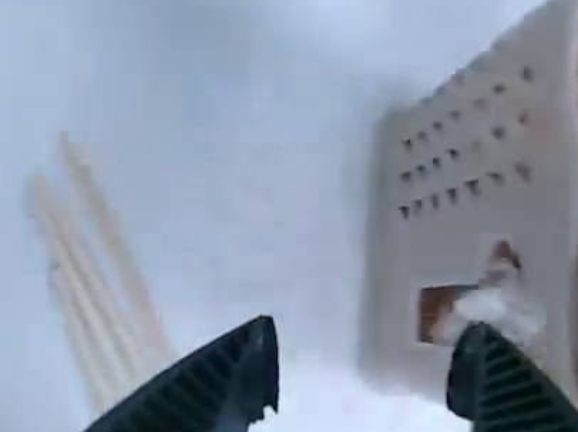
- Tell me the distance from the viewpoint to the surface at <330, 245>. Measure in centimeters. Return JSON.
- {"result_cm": 34.8}
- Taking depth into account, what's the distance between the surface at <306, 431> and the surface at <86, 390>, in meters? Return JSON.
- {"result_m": 0.112}
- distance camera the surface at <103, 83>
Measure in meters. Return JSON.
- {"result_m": 0.327}
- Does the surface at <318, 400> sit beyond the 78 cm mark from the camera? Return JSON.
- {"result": false}
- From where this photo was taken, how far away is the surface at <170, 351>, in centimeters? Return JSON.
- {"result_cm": 31.8}
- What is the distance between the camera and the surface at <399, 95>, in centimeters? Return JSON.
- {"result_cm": 37.4}
